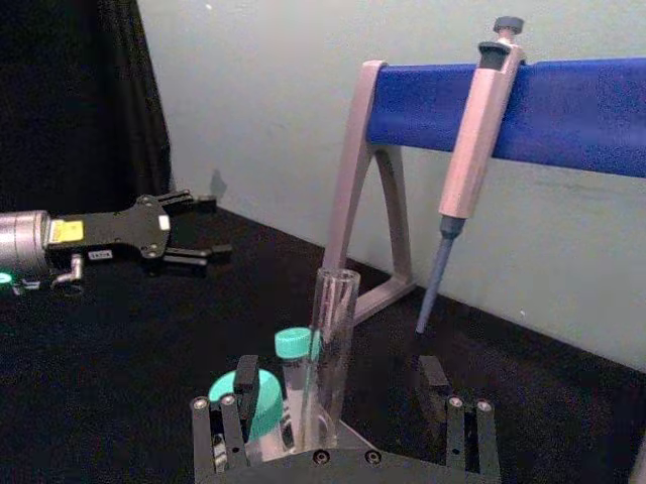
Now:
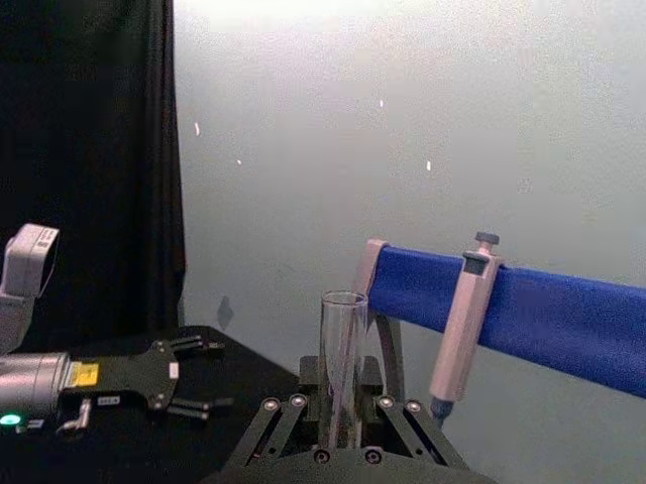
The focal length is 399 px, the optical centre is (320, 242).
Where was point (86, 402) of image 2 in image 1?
[76, 257]
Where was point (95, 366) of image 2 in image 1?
[79, 223]
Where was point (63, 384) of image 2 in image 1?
[47, 241]
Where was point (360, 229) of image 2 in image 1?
[354, 66]
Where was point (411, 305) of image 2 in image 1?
[415, 127]
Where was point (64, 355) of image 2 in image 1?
[41, 212]
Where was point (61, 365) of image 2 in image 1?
[39, 222]
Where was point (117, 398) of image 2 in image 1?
[109, 252]
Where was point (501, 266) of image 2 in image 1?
[521, 62]
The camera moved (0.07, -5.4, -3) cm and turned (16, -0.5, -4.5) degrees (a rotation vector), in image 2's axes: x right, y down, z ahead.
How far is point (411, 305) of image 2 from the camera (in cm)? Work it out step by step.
Match in image 1: (415, 127)
Lens distortion: small
With the camera's turn undone = (415, 127) rotated by (-16, 0.5, 4.5) degrees = (419, 249)
Parallax in y = 249 - 305 = -56 px
Pixels from centre = 249 - 242 = 7 px
Depth = (focal length * move down - pixels from centre * move ahead) / parallax = (399 * (-5.4) - 7 * (-3)) / (-56) = (-2154.6 - (-21)) / (-56) = -2133.6 / (-56) = 38.1 cm
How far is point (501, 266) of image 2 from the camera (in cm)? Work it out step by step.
Match in image 1: (521, 62)
Lens distortion: small
With the camera's turn undone = (521, 62) rotated by (-16, 0.5, 4.5) degrees = (519, 198)
Parallax in y = 198 - 266 = -68 px
Pixels from centre = 198 - 242 = -44 px
Depth = (focal length * move down - pixels from centre * move ahead) / parallax = (399 * (-5.4) - (-44) * (-3)) / (-68) = (-2154.6 - 132) / (-68) = -2286.6 / (-68) = 33.6 cm
